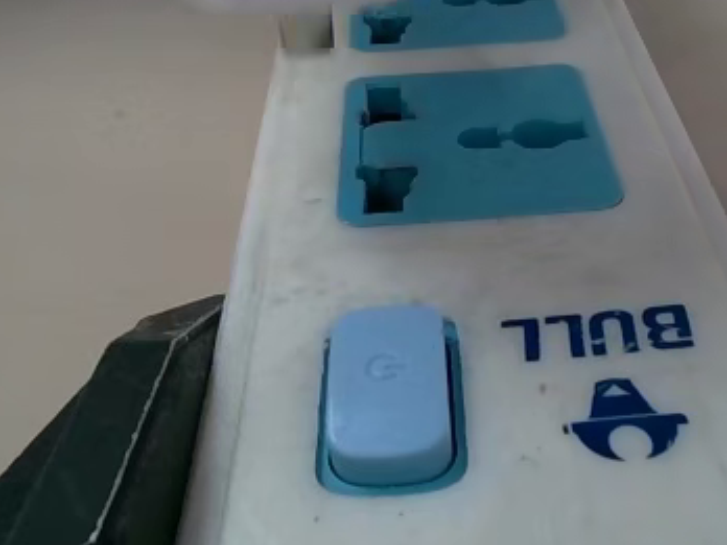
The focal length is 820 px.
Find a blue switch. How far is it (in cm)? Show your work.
Pixel: (385, 385)
Edge pixels: (326, 396), (452, 396)
Size in the image = 452 - 326 = 126 px
Actual size ≈ 1.1 cm
Depth = focal length × actual size / size in the image = 820 × 1.1 / 126 = 7.2 cm
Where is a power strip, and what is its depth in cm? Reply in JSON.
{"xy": [646, 487], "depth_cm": 6.5}
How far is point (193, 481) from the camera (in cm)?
6.9
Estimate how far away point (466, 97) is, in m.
0.109
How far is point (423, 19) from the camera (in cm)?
12.7
